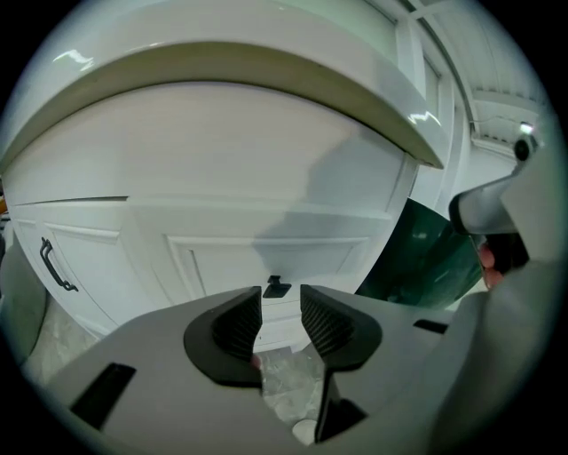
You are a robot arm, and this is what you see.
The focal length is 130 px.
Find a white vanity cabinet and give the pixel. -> (267,241)
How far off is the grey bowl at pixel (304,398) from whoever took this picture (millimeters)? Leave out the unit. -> Not in the image
